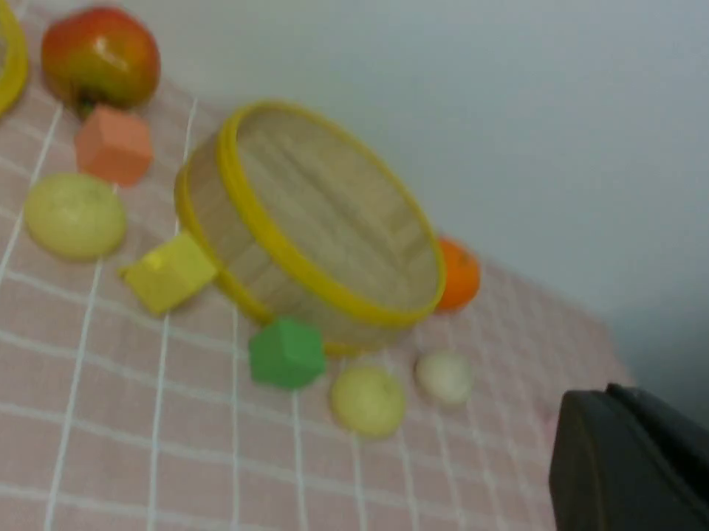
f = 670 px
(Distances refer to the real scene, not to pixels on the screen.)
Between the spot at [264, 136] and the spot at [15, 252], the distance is 0.24 meters.
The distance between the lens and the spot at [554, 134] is 0.67 meters.
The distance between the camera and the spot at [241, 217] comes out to 0.44 meters.
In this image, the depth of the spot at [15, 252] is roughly 0.36 meters.
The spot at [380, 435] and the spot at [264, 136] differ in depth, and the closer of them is the spot at [380, 435].
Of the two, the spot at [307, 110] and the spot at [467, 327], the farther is the spot at [467, 327].
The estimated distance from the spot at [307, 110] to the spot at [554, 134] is 0.26 meters.
